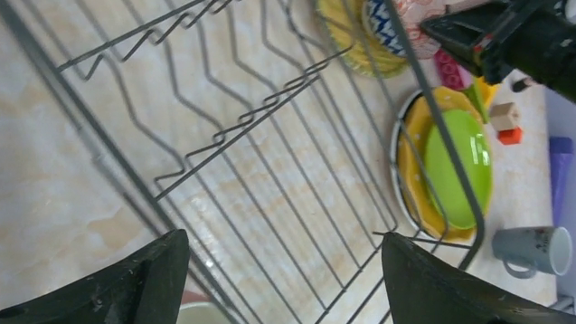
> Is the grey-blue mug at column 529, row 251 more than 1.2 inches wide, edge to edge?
yes
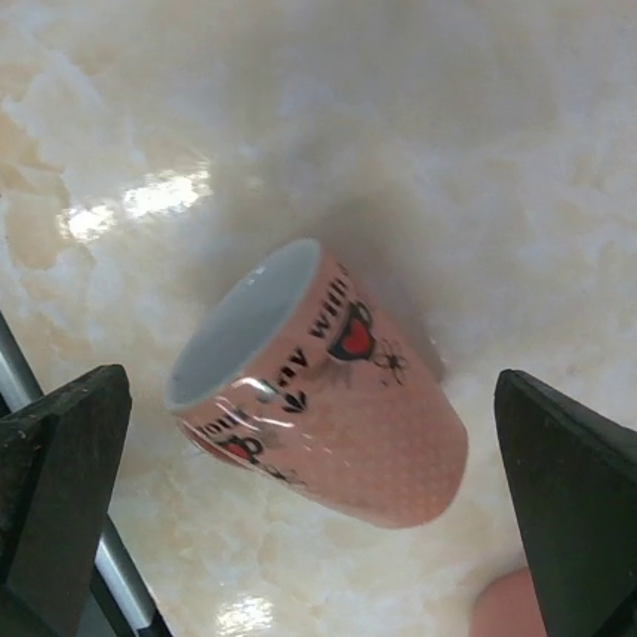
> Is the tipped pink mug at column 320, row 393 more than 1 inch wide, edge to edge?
yes
